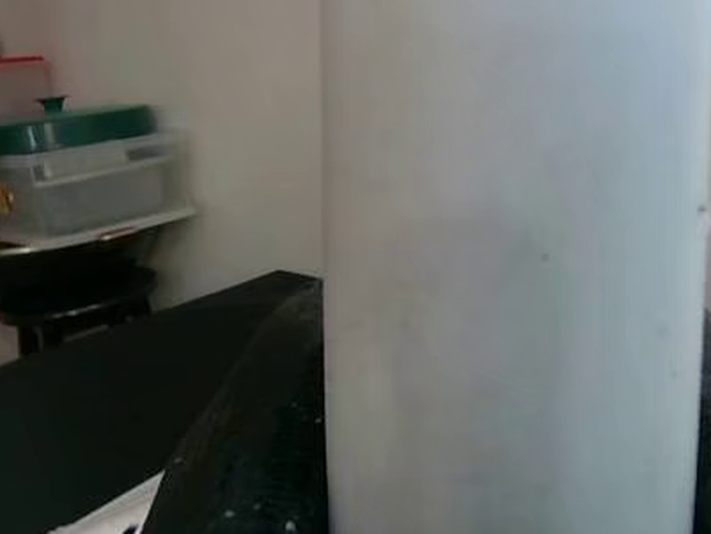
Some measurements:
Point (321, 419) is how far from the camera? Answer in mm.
64
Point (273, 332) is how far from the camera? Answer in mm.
72
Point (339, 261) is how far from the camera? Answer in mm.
59
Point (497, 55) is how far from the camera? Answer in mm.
53
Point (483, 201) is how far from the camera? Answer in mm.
54
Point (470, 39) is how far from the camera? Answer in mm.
54
